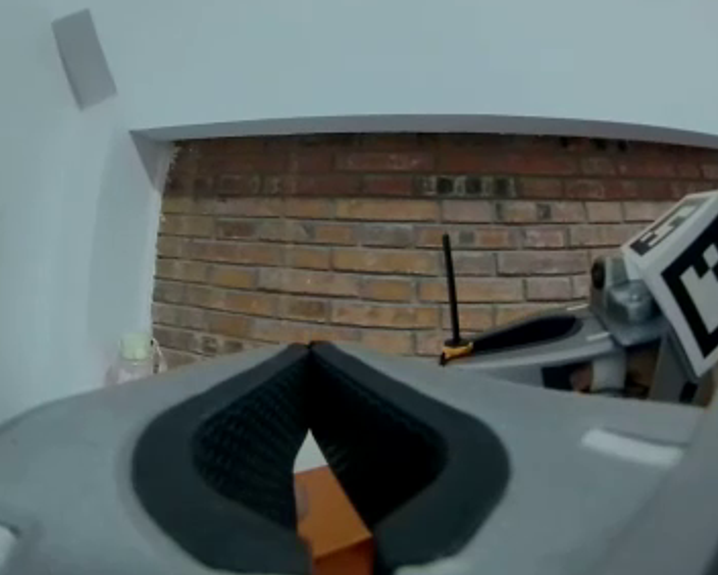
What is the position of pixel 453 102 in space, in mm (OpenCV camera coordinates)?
(196, -343, 517)

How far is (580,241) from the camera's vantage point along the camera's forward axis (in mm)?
676

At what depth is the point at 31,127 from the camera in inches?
14.99

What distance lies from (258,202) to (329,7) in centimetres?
50.5

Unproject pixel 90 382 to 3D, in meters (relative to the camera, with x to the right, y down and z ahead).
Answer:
(-0.585, 0.257, 0.562)

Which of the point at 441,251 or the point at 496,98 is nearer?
the point at 496,98

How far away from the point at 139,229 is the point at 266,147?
0.397 meters

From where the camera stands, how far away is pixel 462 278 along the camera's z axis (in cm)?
69.3

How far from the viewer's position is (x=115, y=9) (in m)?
0.384

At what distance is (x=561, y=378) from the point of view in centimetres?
16.2

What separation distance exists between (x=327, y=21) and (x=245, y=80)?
0.762 feet

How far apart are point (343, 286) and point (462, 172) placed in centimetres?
38.1

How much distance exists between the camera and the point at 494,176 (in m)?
0.673

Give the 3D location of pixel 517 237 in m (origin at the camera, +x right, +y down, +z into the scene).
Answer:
(0.365, -0.100, 0.682)

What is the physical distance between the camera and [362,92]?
0.521m

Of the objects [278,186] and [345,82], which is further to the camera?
[278,186]

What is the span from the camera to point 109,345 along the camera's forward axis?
61.1cm

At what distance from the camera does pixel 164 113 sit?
1.765 ft

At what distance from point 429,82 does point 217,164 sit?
559mm

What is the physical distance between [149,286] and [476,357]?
819 mm

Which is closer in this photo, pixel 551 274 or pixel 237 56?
pixel 237 56
